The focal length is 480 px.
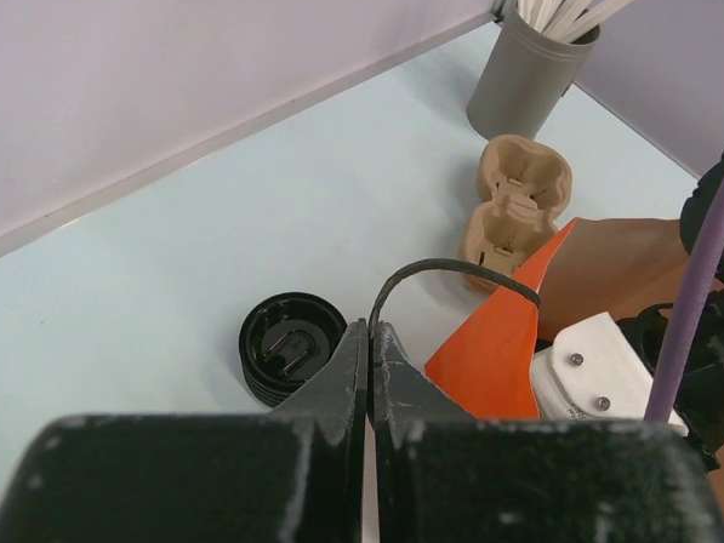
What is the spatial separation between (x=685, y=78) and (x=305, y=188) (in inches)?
23.54

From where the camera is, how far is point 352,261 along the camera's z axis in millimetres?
510

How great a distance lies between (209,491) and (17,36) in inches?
17.78

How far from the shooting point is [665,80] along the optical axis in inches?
28.00

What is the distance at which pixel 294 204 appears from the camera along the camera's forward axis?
53.4 centimetres

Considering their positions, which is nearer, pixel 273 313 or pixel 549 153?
pixel 273 313

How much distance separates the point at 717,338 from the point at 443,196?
1.250 feet

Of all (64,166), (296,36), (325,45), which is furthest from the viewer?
(325,45)

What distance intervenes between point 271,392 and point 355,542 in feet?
1.031

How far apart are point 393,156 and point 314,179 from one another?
0.110 meters

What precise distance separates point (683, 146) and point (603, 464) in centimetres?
89.0

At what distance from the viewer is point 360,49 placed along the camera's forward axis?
0.654 metres

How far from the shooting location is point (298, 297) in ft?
1.341

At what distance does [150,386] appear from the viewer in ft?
1.351

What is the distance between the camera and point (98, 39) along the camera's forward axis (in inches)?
15.78

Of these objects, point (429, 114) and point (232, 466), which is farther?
point (429, 114)

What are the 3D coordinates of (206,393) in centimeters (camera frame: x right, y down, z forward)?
(-13.6, 10.7, 41.6)

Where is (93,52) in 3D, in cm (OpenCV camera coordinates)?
(-22.6, -18.5, 40.6)

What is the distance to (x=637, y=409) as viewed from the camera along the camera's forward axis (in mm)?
187

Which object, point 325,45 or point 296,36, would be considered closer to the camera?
point 296,36

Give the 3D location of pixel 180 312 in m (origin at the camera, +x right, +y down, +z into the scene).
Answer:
(-0.171, 0.038, 0.450)

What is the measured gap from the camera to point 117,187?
0.512m

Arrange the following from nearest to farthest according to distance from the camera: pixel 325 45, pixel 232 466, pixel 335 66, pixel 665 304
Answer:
pixel 232 466
pixel 665 304
pixel 325 45
pixel 335 66
